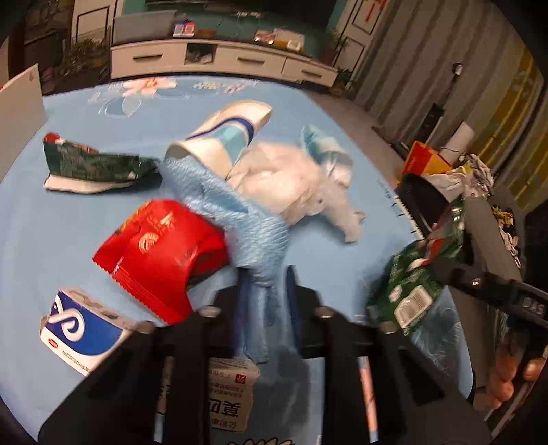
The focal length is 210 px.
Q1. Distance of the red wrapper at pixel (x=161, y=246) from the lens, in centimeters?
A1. It's about 10.2 centimeters away.

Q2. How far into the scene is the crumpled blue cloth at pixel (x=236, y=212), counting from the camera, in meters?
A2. It's about 0.122 meters away.

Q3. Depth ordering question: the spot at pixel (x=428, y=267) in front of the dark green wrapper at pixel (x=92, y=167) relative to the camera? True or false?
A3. True

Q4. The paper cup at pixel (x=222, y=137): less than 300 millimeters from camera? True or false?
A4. True

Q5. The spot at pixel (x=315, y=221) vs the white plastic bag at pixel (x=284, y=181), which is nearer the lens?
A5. The white plastic bag at pixel (x=284, y=181), it seems.

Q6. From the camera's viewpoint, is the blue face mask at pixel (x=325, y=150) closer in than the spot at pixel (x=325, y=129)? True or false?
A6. True

